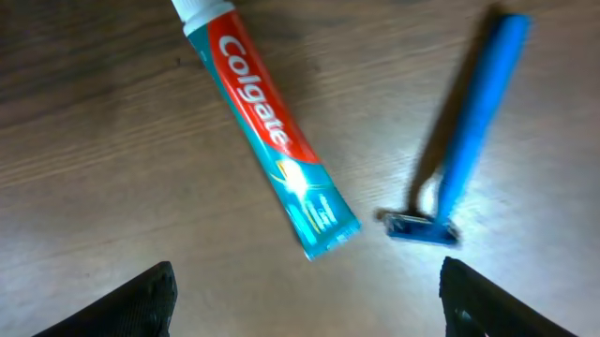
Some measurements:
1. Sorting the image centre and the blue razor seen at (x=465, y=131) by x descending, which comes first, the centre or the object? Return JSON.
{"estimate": "the object"}
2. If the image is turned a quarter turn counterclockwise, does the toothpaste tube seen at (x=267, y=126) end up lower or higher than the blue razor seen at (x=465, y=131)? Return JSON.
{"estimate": "lower"}
